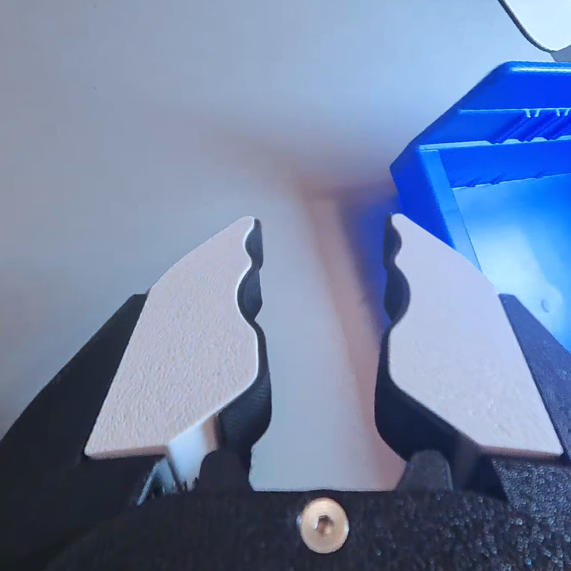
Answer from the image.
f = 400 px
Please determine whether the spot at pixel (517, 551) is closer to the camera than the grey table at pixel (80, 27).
Yes.
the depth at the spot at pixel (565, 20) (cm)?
About 33.7 cm.
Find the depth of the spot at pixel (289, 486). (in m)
About 0.193 m.
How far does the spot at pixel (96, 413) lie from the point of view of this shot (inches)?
About 2.9 in.
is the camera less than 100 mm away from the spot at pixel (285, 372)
No.
